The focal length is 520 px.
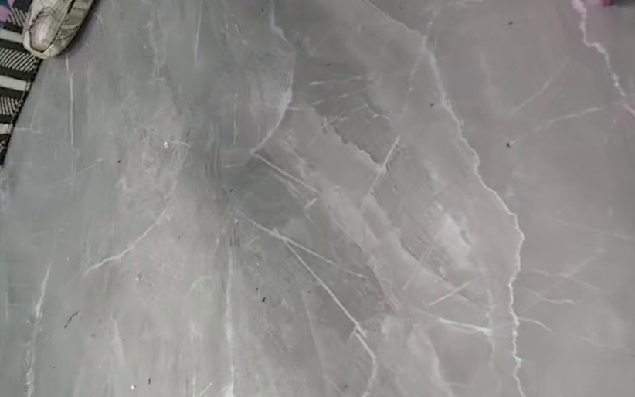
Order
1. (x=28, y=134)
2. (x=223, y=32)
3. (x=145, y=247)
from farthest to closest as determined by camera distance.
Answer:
1. (x=28, y=134)
2. (x=223, y=32)
3. (x=145, y=247)

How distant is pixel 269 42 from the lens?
42.5 centimetres

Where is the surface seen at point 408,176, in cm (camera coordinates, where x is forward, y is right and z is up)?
(31.9, 5.7, 1.1)

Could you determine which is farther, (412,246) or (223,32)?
(223,32)

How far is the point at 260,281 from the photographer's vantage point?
346 millimetres

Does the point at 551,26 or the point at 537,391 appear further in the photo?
the point at 551,26

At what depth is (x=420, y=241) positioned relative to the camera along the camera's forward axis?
0.300 metres

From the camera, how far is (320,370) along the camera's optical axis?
0.301 metres

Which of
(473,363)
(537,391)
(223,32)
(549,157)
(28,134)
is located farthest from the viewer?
(28,134)

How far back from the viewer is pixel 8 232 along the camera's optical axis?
0.515 metres

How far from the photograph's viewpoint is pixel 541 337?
0.247m

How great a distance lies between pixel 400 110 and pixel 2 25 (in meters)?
0.557

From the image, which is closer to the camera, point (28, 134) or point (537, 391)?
point (537, 391)

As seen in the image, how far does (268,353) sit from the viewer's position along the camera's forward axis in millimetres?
323

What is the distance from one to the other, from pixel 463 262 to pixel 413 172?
6.4 cm

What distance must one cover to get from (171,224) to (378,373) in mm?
205

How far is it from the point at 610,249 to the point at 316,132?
199 millimetres

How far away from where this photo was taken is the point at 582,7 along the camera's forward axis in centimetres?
30.5

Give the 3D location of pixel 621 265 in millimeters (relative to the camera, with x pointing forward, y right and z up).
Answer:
(242, 149, -31)

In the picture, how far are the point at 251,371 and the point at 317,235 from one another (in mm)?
92

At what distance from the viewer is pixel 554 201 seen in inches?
10.64

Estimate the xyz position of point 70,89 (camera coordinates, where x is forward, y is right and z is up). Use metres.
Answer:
(0.543, -0.237, 0.093)

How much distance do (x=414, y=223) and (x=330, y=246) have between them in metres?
0.056
